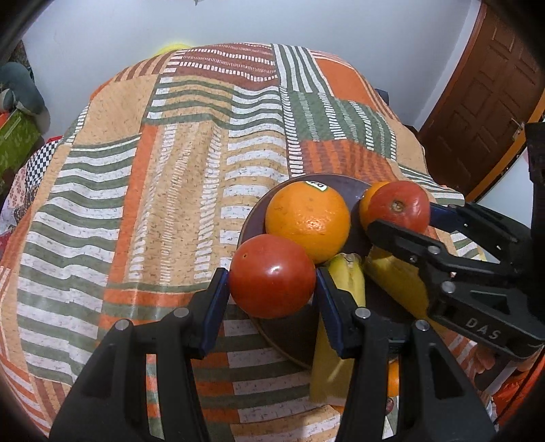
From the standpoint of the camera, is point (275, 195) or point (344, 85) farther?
point (344, 85)

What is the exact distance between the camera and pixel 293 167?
240 millimetres

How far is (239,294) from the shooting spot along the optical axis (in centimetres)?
10.5

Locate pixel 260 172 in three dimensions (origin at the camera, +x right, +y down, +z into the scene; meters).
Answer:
(-0.013, -0.048, 0.210)

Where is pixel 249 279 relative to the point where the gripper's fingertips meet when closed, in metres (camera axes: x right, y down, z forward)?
(-0.012, -0.005, -0.029)

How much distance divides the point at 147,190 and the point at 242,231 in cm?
10.7

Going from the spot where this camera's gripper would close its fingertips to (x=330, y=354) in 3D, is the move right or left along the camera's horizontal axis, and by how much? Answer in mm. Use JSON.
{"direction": "right", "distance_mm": 33}

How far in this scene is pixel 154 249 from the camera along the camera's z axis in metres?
0.154

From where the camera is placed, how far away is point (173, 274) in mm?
156

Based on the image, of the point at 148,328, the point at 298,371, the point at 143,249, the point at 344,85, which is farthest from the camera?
the point at 344,85

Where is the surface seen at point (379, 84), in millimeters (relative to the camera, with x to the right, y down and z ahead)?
(793, -1010, 1184)

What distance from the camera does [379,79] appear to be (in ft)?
3.738

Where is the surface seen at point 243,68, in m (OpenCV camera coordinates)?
(-0.055, -0.271, 0.302)

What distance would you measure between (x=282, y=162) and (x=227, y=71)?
0.688 feet

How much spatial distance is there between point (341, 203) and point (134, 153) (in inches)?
8.92

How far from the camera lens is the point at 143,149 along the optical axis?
0.651 ft

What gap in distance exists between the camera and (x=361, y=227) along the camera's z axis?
195mm

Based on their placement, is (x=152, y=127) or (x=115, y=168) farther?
(x=152, y=127)

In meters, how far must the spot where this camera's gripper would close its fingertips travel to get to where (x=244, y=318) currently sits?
0.045

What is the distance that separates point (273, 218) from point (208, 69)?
0.290 metres

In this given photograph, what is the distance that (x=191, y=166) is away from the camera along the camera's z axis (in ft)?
0.657

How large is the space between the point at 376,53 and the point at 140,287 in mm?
1621

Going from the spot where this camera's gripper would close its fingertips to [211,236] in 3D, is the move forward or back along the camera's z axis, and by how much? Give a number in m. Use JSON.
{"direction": "forward", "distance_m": 0.040}

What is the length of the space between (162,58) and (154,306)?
0.383 metres

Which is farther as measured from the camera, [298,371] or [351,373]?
[298,371]

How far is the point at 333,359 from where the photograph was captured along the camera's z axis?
0.312 feet

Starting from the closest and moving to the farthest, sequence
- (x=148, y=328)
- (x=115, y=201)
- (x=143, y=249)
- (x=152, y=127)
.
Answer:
1. (x=148, y=328)
2. (x=143, y=249)
3. (x=115, y=201)
4. (x=152, y=127)
